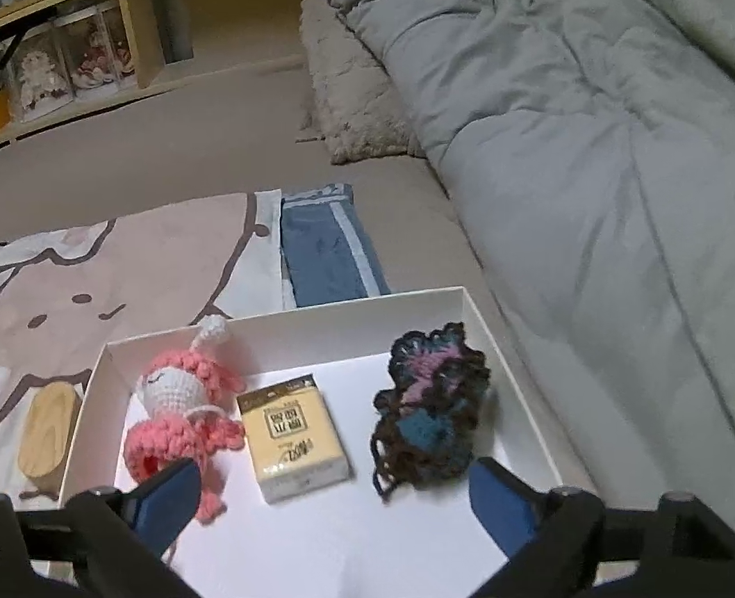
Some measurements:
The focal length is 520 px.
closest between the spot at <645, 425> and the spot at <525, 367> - The spot at <645, 425>.
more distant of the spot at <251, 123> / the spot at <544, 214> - The spot at <251, 123>.
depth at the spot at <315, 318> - 14.3 in.
